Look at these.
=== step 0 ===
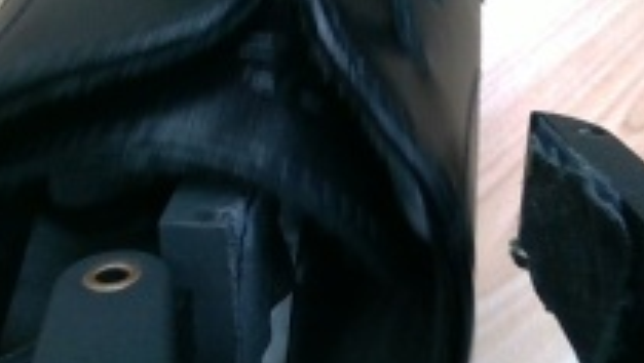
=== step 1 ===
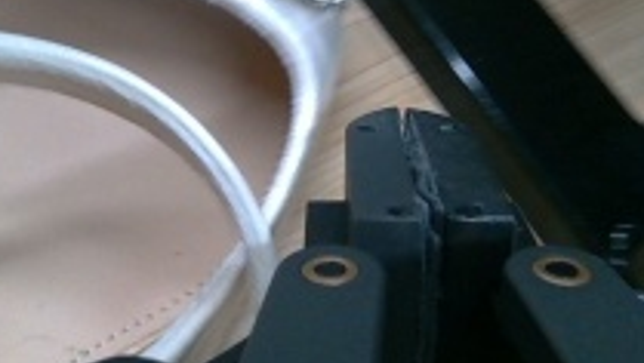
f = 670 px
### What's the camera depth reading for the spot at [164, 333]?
about 11.6 centimeters

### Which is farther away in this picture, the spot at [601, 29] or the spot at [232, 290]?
the spot at [601, 29]

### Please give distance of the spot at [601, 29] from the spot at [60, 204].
about 15.1 centimeters

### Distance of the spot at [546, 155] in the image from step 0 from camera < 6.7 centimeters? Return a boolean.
false

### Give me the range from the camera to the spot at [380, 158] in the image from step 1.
about 9.5 centimeters

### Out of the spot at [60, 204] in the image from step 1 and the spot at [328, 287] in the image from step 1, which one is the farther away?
the spot at [60, 204] in the image from step 1

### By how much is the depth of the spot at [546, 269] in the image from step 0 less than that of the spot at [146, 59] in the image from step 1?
4.1 centimeters

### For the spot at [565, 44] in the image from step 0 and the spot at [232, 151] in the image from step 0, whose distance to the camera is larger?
the spot at [565, 44] in the image from step 0

